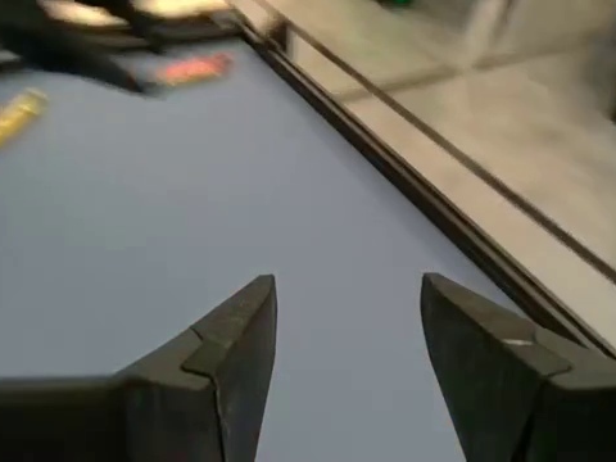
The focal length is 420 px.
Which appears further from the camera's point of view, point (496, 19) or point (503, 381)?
point (496, 19)

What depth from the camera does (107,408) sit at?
1.37 inches

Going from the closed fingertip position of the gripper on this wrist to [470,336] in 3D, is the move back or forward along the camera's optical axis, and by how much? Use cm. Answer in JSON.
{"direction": "back", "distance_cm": 3.0}

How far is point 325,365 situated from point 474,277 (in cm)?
15.4

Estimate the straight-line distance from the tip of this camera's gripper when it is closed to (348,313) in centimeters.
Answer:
21.4

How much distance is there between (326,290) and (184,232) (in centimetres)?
13.1

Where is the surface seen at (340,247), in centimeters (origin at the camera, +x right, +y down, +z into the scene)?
(2.8, 1.4, 36.2)

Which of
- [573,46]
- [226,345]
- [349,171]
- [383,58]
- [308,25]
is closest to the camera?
[226,345]

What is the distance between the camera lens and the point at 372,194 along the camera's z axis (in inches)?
16.31

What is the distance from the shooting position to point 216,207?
14.96 inches

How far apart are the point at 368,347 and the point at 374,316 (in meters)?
0.026

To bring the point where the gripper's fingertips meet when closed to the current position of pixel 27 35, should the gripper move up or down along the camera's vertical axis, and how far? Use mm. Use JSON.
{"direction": "up", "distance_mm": 117}

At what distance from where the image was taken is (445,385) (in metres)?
0.092

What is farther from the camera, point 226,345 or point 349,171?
point 349,171

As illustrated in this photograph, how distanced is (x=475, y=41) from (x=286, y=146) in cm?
303.2

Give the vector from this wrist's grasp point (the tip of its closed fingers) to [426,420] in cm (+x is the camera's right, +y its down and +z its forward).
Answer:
(6.6, 10.5, 16.0)

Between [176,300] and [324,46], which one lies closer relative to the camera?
[176,300]

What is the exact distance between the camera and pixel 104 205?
1.206 ft

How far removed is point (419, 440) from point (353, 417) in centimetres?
4.3

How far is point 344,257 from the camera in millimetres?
355

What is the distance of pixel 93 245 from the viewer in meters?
0.337

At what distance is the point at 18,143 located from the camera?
414mm

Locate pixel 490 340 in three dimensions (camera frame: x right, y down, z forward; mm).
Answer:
(32, 19, 72)

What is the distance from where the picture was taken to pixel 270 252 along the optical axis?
35.1 cm

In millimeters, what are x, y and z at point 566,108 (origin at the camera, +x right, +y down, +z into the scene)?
(1505, -713, 2397)

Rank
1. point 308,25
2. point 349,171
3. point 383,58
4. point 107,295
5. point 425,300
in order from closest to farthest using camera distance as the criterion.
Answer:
point 425,300 < point 107,295 < point 349,171 < point 383,58 < point 308,25

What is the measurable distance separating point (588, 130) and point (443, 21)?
1.456 m
